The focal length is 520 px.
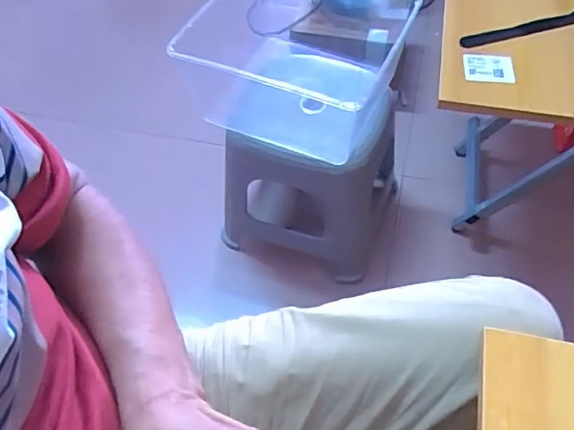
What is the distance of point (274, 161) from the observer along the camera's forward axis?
861mm

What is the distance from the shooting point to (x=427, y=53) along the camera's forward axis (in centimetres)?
140.0

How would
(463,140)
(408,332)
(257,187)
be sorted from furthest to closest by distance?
(463,140) → (257,187) → (408,332)

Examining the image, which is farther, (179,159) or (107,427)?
(179,159)

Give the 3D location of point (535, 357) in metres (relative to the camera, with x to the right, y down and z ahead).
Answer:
(0.202, 0.116, 0.410)

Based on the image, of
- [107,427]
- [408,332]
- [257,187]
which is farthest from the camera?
[257,187]

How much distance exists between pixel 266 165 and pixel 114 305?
527 mm

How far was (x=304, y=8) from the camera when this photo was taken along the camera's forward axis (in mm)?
1221

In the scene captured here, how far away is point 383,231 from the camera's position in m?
1.19

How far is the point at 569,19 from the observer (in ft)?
2.27

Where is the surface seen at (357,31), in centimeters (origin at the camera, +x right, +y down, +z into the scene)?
(16.5, -42.8, 121.6)

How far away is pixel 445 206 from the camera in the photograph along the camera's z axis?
127.8 cm

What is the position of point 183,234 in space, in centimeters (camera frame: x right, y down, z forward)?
(-27.9, 5.2, 144.8)

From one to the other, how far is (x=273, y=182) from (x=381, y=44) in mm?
518

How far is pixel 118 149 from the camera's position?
1410mm

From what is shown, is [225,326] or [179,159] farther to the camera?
[179,159]

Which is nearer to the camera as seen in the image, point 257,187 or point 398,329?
point 398,329

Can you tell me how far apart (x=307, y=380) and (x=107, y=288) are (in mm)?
183

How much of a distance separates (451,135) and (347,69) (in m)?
0.39

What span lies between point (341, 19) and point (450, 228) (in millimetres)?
560

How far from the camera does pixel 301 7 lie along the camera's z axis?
3.995 ft

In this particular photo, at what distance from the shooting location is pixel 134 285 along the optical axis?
0.39 metres

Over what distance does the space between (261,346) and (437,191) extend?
912 millimetres
